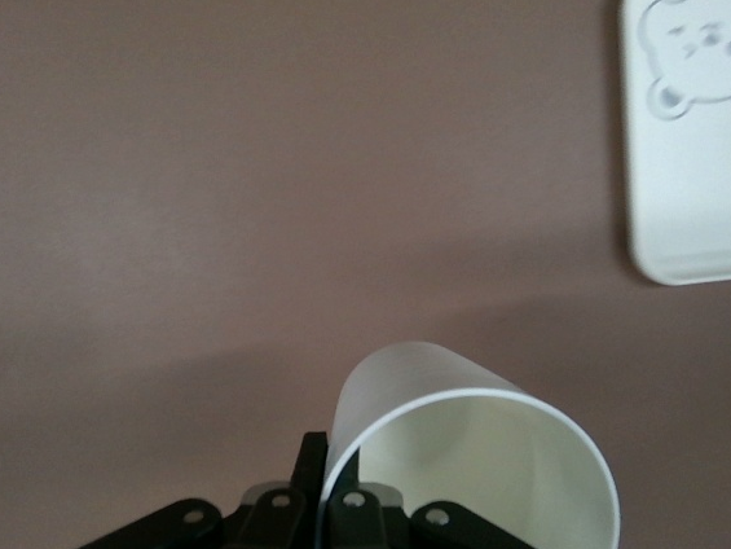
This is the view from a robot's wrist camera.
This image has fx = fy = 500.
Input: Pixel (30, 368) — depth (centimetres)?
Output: About 33.7 cm
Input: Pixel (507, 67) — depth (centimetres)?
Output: About 34.9 cm
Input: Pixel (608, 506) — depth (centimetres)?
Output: About 12.6 cm
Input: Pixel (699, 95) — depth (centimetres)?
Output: About 35.8 cm
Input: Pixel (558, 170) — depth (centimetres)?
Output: About 35.5 cm
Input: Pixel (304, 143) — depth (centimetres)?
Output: About 34.2 cm
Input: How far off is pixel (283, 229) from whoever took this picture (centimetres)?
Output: About 34.4 cm
